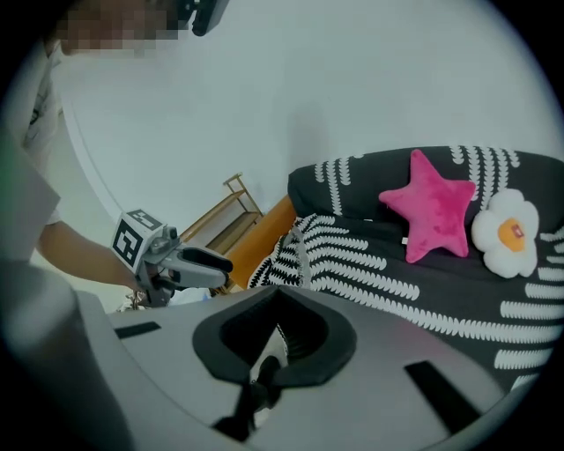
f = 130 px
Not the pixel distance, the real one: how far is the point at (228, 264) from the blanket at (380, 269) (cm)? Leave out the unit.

45.6

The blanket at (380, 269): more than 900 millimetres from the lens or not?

no

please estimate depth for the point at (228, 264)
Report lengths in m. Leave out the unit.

0.228

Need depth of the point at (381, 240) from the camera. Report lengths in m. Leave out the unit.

0.451

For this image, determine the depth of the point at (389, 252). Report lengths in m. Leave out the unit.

0.394

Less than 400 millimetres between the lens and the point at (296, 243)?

no

